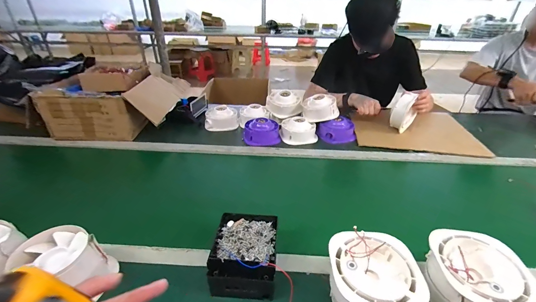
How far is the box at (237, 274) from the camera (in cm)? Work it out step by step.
Edge pixels: (243, 213), (243, 298)
Actual size ≈ 16.8 cm
Apparent size = 298 - 213 = 85 px
Focal length ≈ 260 px
Distance from the camera = focal length × actual size / apparent size = 260 × 16.8 / 85 = 51.4 cm
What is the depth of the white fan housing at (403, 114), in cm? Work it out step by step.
Edge pixels: (417, 93), (393, 127)
Actual size ≈ 16.3 cm
Apparent size = √((417 - 393)² + (127 - 93)²) = 42 px
Distance from the camera = focal length × actual size / apparent size = 260 × 16.3 / 42 = 100.9 cm
